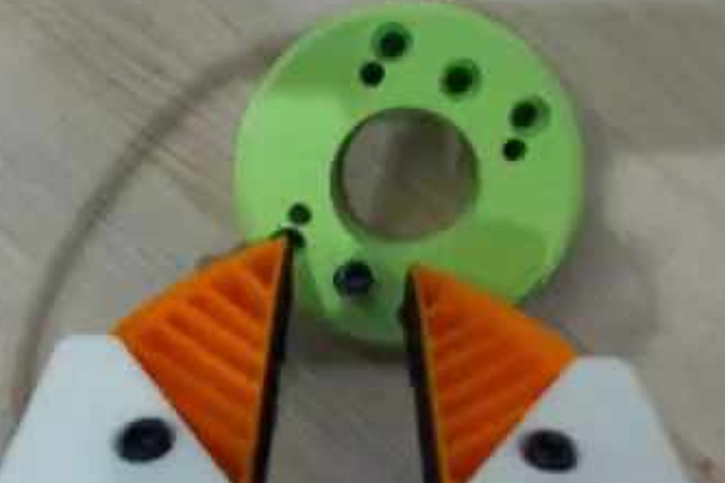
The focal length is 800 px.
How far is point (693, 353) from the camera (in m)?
0.220
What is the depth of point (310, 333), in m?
0.230
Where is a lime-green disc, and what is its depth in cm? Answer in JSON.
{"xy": [410, 53], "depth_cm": 19.7}
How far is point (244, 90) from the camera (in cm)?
21.7
